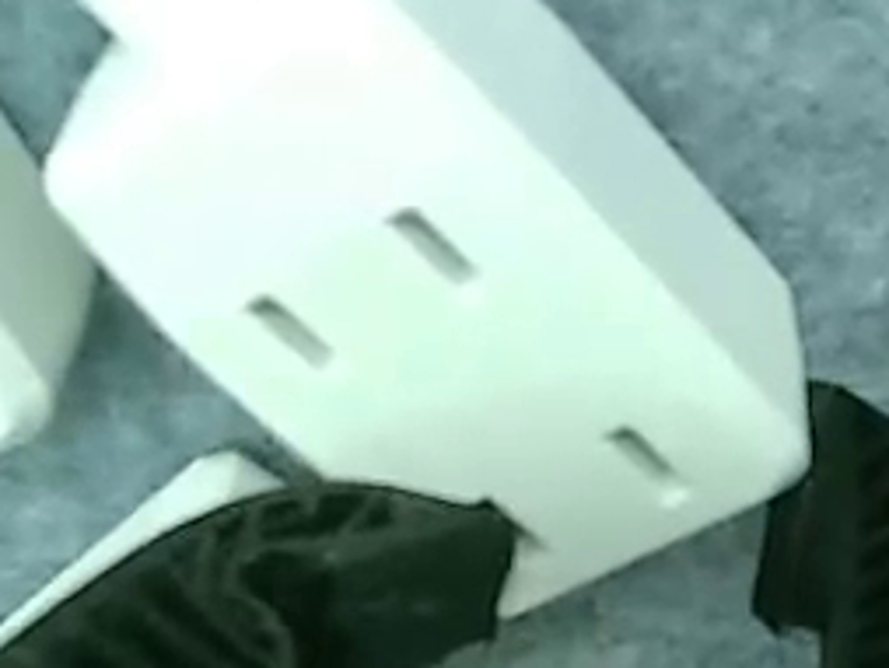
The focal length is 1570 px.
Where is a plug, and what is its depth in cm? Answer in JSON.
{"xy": [355, 169], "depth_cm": 12.3}
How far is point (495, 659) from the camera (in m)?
0.19
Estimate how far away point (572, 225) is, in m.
0.12
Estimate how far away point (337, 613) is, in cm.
11.4
